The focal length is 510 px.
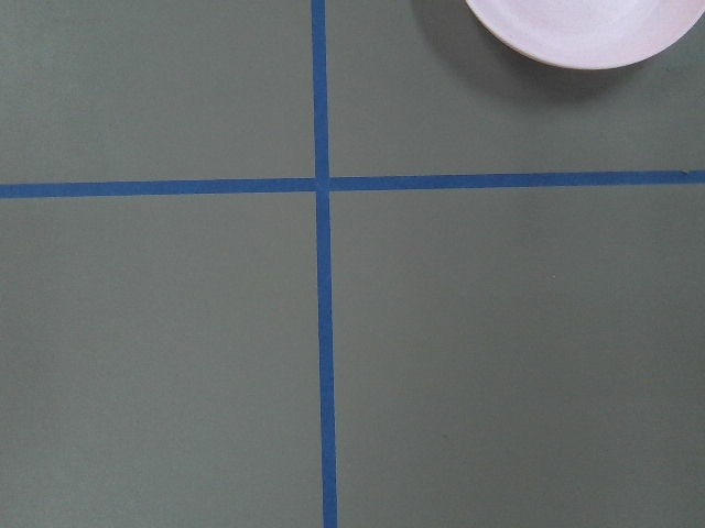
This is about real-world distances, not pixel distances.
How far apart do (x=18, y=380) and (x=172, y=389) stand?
11.2 centimetres

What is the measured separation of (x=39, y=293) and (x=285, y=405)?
0.645 feet

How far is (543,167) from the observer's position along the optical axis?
1.237 feet

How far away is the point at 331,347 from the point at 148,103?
223 mm

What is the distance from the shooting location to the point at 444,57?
377 millimetres

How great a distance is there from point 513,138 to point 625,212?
99mm

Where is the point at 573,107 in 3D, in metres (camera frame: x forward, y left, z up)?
(0.378, -0.163, 0.118)

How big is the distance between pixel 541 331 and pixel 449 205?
11.5 cm

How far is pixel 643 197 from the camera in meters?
0.378

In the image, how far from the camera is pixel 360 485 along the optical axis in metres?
0.371

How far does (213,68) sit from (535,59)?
238mm

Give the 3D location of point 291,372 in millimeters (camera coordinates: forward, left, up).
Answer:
(372, 44, -77)

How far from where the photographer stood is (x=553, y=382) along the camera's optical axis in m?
0.375

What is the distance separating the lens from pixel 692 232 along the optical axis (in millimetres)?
378

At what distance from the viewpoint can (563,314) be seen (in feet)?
1.232

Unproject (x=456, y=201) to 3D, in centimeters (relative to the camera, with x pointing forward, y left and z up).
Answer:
(37.6, -7.6, 4.7)

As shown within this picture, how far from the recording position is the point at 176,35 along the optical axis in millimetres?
375

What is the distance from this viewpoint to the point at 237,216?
37.3 cm
